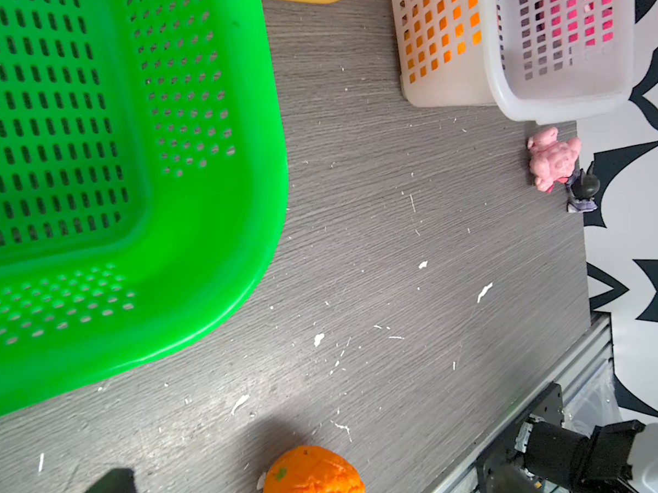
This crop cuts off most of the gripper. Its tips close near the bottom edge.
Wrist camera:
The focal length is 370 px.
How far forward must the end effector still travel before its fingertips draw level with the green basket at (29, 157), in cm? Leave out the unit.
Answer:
12.6
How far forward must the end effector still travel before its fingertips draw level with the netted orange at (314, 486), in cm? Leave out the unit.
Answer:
8.9
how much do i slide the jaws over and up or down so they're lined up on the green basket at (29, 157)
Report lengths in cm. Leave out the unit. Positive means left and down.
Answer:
[13.6, -5.8]
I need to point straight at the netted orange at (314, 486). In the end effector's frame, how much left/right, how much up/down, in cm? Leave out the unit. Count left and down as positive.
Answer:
[-0.7, 12.1]
